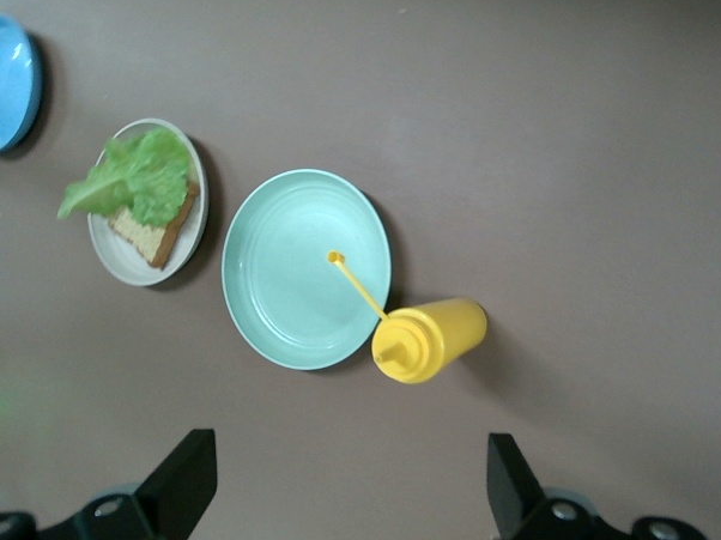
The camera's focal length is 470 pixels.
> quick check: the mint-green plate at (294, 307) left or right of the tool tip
left
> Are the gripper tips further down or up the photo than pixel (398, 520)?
up
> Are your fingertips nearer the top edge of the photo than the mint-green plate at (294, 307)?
no
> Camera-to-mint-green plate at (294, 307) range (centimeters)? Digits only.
48.3
